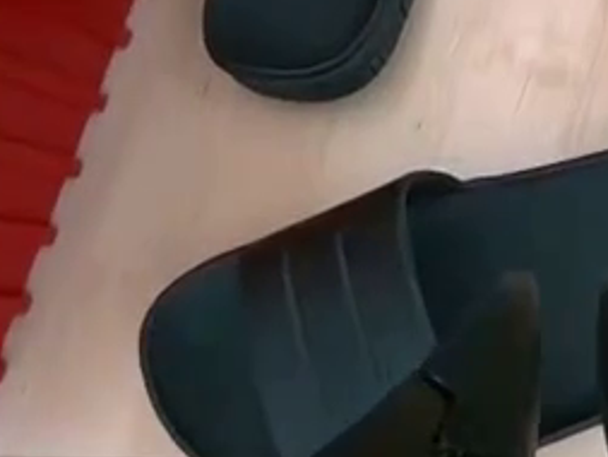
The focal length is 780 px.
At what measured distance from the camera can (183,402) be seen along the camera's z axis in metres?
0.312

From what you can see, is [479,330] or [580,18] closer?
[479,330]

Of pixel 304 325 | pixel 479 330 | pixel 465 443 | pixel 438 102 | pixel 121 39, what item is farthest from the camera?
pixel 121 39

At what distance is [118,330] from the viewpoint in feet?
1.183

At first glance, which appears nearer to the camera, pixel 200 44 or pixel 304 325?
pixel 304 325

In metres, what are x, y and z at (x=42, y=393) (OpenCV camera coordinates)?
(-0.109, 0.070, 0.370)

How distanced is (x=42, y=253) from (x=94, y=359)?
0.181 feet

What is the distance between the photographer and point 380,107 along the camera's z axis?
330mm

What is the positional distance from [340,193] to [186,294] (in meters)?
0.073

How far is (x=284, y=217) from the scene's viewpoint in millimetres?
339

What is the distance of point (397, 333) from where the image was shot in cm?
24.7

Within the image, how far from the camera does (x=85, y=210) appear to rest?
37.5 cm

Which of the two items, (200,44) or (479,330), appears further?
(200,44)

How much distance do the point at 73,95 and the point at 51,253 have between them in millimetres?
72

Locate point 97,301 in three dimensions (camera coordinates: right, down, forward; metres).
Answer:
(-0.086, 0.031, 0.367)

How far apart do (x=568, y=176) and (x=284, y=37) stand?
0.124 m

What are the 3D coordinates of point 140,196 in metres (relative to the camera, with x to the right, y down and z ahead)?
(-0.070, -0.015, 0.366)

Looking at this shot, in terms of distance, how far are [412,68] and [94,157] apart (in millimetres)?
151

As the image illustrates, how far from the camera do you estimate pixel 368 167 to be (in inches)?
12.92

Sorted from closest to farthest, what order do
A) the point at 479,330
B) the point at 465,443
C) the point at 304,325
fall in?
the point at 465,443, the point at 479,330, the point at 304,325

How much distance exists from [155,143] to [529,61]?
0.560 ft

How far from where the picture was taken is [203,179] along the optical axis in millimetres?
356

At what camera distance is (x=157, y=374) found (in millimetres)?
318
